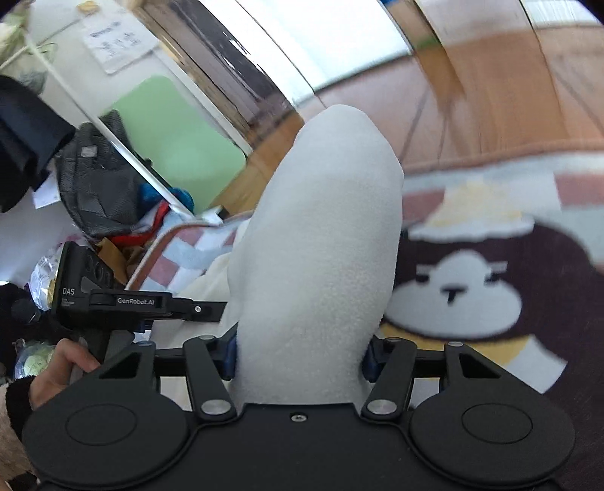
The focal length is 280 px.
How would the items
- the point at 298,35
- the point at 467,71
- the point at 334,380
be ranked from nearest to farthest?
the point at 334,380 → the point at 467,71 → the point at 298,35

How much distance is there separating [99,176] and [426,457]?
3.228ft

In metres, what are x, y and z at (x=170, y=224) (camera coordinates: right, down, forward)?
(-0.362, -0.115, 0.739)

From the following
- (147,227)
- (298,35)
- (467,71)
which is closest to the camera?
(467,71)

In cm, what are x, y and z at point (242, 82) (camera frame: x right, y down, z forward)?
(-47.0, -154.7, 200.5)

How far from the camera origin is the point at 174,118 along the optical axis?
0.906m

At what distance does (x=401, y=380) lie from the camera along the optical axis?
6.6cm

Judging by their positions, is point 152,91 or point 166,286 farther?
point 152,91

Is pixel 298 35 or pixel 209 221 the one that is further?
pixel 298 35

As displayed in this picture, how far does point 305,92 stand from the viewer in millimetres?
1513

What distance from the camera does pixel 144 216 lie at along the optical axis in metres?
0.767

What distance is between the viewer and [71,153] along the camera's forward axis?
2.083ft

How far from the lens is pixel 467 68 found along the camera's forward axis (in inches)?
19.08

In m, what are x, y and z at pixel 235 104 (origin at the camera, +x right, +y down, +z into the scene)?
(-0.560, -1.431, 2.200)

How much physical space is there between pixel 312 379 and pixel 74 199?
909 mm

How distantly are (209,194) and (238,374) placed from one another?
99.2 centimetres

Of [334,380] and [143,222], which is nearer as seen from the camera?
[334,380]

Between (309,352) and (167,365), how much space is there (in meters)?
0.050

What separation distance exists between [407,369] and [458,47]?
1094 millimetres

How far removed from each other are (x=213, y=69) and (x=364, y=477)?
8.856ft

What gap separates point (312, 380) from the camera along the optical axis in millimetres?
95

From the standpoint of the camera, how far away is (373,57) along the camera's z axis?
1.073 metres

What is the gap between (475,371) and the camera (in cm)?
7.0
